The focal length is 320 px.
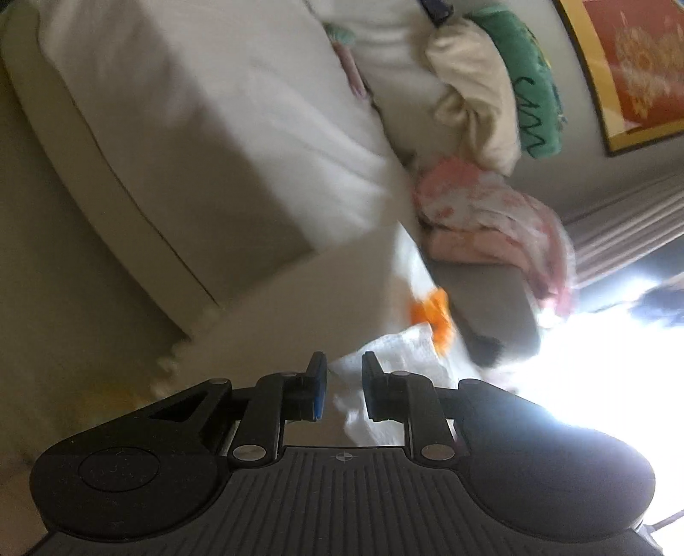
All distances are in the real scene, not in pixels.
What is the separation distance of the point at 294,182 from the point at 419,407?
0.310 m

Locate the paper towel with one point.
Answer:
[401, 355]

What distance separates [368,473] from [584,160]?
1.364 m

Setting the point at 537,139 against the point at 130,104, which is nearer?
the point at 130,104

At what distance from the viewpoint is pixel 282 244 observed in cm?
36.3

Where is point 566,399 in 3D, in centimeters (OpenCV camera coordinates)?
(186.2, 98.1, 205.3)

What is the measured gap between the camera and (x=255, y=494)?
0.049 metres

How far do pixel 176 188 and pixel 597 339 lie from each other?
305.5 centimetres

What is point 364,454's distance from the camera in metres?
0.061

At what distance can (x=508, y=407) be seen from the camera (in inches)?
2.90

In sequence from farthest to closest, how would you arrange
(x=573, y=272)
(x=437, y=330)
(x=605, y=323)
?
(x=605, y=323)
(x=573, y=272)
(x=437, y=330)

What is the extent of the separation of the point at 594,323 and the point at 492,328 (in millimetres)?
2610

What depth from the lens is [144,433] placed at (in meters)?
0.060

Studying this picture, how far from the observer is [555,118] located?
685mm

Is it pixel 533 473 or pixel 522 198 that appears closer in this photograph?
pixel 533 473

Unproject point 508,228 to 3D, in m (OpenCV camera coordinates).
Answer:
(0.366, -0.118, 0.635)

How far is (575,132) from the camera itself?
86.3 centimetres

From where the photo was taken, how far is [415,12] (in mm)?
593
